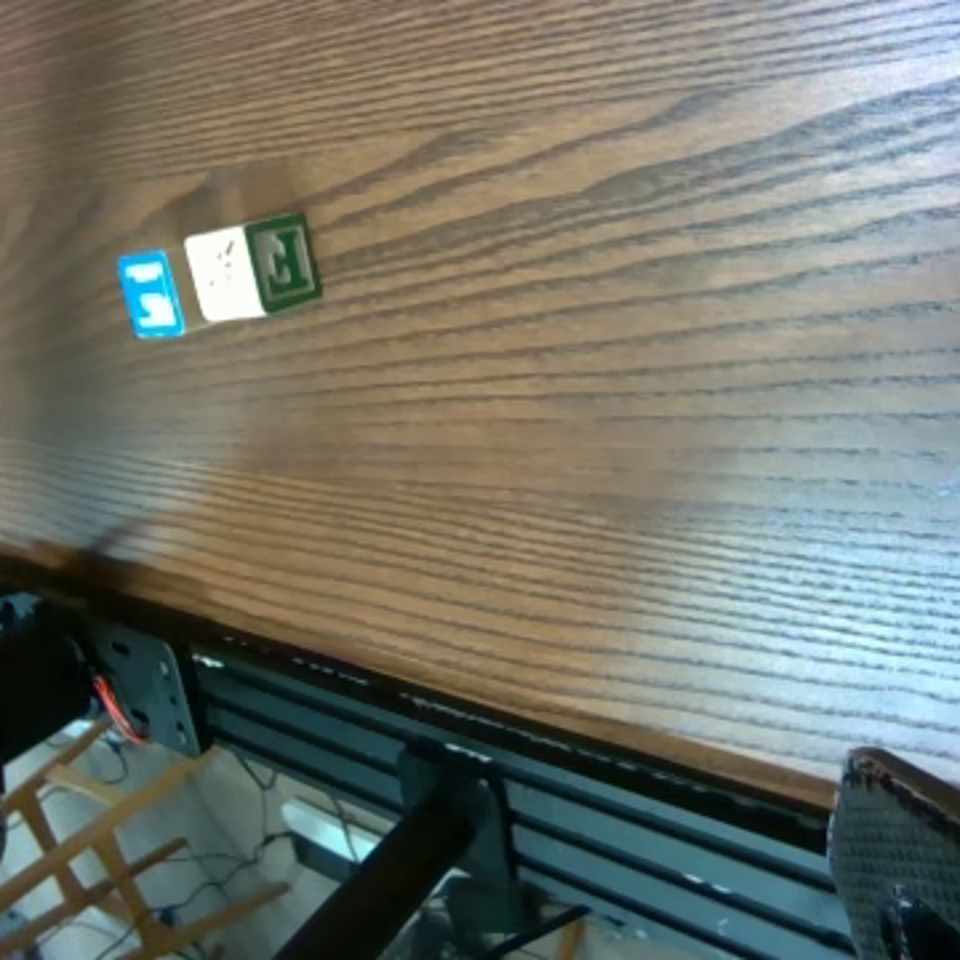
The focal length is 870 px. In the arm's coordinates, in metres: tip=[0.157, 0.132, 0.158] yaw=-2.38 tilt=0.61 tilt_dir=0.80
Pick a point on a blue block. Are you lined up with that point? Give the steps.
Blue block: at (142, 268)
Where the gripper would land if it went straight down: (796, 379)
Error right in the image ≈ -0.222 m
Error up in the image ≈ 0.005 m
Image right, in the arm's axes = (cos(yaw), sin(yaw)) = (cos(-2.38), sin(-2.38)) = (-0.724, -0.690)
Image up, in the arm's axes = (-sin(yaw), cos(yaw)) = (0.690, -0.724)
Move = error right * image right + error up * image up = -0.222 * (-0.724, -0.690) + 0.005 * (0.690, -0.724) = (0.164, 0.150) m
Target = tip + move = (0.157, 0.132) + (0.164, 0.150) = (0.321, 0.282) m
Length of the move = sqrt(0.164^2 + 0.150^2) = 0.222 m
Lined up (within 0.02 m)? 0.222 >= 0.02, so no
